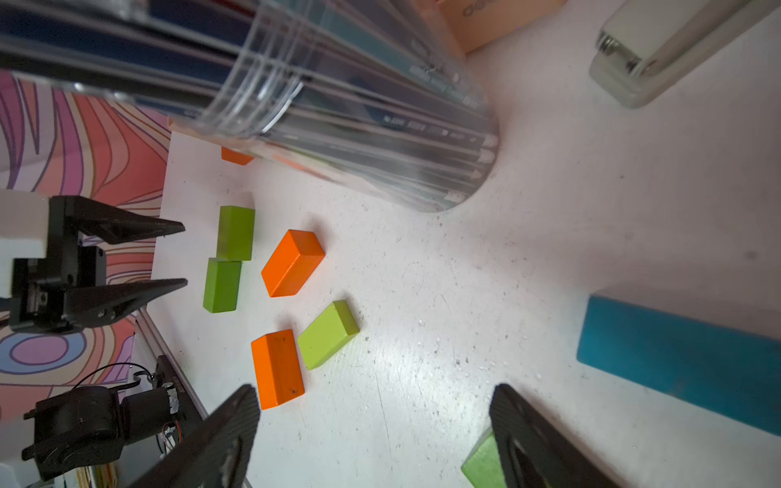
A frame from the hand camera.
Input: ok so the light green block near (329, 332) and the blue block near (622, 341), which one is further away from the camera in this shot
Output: the light green block
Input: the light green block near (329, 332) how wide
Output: 1.3 in
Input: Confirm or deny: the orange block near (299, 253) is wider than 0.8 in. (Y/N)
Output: Y
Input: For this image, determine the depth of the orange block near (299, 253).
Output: 9.4 in
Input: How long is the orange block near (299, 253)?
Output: 2.7 in
